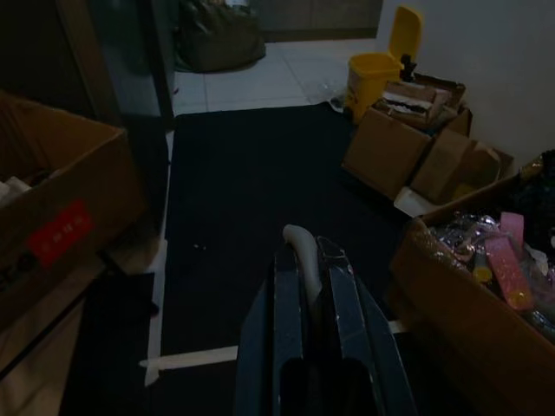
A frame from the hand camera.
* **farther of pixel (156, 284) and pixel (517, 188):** pixel (156, 284)
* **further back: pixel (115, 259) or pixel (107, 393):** pixel (115, 259)
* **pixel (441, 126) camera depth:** 113.1 cm
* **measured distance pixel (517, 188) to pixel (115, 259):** 114.8 cm
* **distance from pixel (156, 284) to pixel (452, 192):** 92.2 cm
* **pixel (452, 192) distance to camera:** 106.8 cm
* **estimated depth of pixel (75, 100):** 82.3 cm
